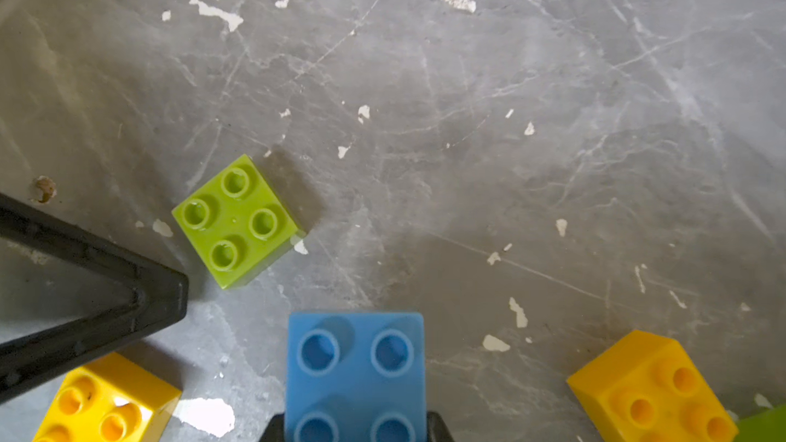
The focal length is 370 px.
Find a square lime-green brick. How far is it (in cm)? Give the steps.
Pixel: (236, 223)
Opposite edges: (198, 253), (275, 195)
Apparent size = sqrt((275 - 198)^2 + (253 - 195)^2) = 96 px
Actual size ≈ 3.1 cm
Depth = focal length * actual size / apparent size = 370 * 3.1 / 96 = 11.9 cm
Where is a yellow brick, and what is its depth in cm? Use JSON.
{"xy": [656, 412], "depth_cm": 11.3}
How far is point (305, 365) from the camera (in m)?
0.076
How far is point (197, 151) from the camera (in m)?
0.143
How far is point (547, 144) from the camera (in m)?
0.142
